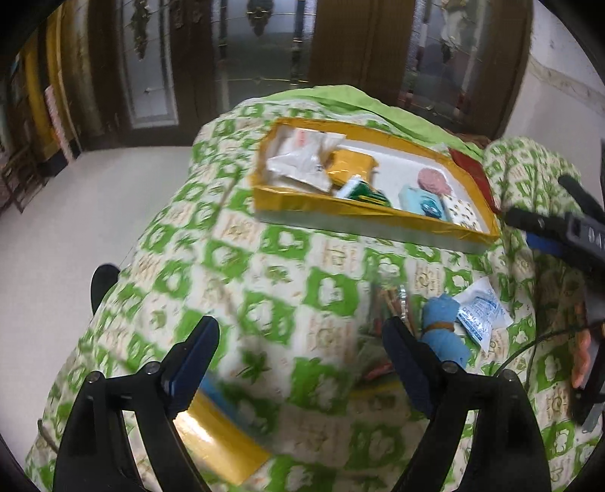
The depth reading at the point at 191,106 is 104.4cm.
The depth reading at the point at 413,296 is 19.4cm.
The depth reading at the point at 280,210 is 21.0cm.
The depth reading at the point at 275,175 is 25.9cm.
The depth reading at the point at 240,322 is 16.4cm.
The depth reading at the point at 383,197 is 23.4cm.
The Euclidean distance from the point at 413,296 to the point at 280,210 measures 14.7cm.
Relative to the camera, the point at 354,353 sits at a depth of 16.2cm.
